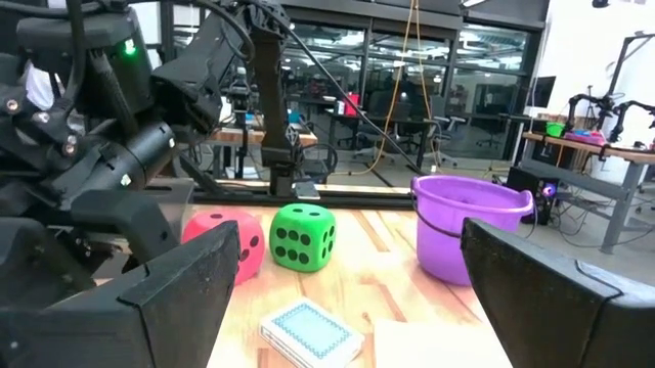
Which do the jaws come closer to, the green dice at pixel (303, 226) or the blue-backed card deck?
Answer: the blue-backed card deck
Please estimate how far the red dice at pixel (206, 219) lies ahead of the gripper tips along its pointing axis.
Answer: 0.297 meters
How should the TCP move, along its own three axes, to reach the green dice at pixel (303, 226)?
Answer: 0.040 meters left, 0.166 meters down, 0.316 meters forward
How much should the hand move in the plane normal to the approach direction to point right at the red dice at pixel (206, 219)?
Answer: 0.167 meters left, 0.146 meters down
